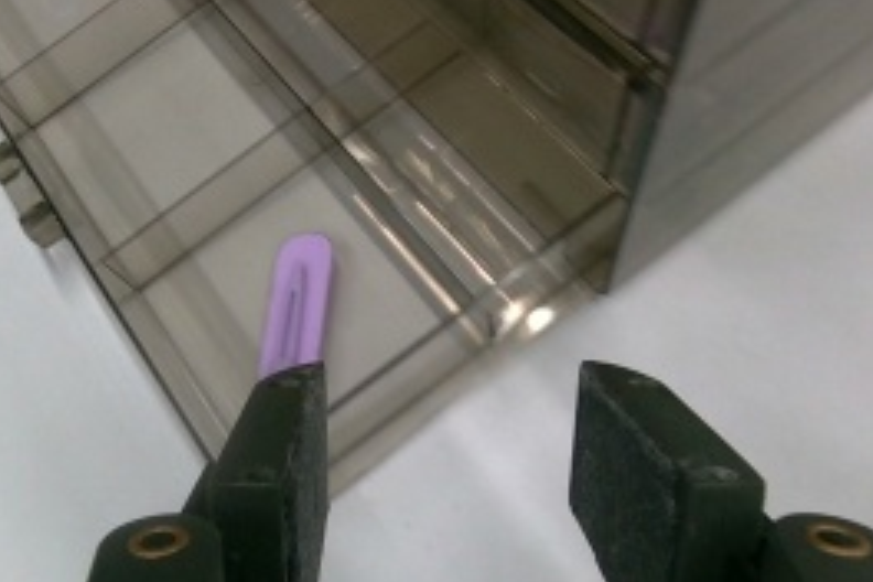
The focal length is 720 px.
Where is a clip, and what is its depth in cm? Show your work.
Position in the image: (295, 299)
Opposite edges: (270, 301), (329, 309)
Apparent size = √((329 − 270)² + (309 − 301)²) = 60 px
Real size ≈ 1.6 cm
Distance from the camera = focal length × real size ÷ apparent size = 720 × 1.6 ÷ 60 = 19.2 cm
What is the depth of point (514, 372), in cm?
16.9
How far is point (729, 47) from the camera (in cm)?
10.8
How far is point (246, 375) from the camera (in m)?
0.179
